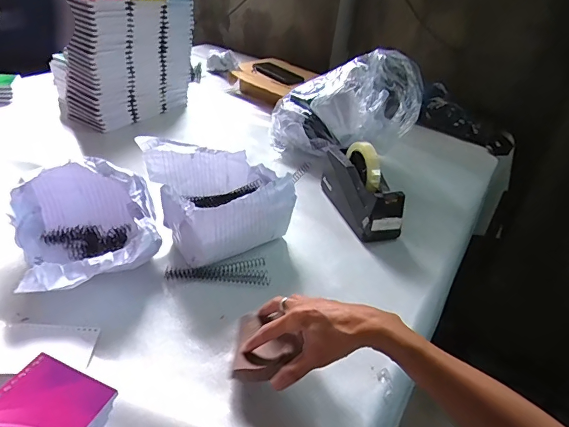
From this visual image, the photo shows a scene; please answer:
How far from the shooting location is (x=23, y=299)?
53.9 centimetres

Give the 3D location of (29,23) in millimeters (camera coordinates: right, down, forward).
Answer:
(-867, -646, 1391)

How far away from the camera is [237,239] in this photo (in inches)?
23.90

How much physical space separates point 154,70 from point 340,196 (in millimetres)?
612

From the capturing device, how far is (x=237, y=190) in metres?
0.74

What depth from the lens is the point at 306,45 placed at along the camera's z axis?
5.574ft

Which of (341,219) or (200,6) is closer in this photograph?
(341,219)

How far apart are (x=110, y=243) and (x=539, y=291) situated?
132.2 centimetres

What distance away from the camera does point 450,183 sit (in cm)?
90.8

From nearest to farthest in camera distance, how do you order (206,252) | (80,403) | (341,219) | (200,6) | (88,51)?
1. (80,403)
2. (206,252)
3. (341,219)
4. (88,51)
5. (200,6)

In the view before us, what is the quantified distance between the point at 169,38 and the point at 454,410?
3.348 ft

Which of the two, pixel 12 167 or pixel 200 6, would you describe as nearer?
pixel 12 167

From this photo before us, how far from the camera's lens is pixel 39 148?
88.6 cm

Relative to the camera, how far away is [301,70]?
1347 millimetres

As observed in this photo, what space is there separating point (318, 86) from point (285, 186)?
422mm

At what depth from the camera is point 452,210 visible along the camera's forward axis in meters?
0.86

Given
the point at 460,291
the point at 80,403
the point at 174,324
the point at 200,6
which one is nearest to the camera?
the point at 80,403

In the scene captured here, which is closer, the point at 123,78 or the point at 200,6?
the point at 123,78

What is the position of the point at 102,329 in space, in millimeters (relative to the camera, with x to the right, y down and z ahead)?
(-228, 145, 512)

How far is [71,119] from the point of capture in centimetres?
101.8

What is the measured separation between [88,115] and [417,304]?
33.22 inches

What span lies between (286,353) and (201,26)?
1895mm

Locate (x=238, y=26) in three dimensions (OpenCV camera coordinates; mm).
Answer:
(-211, -853, 1867)
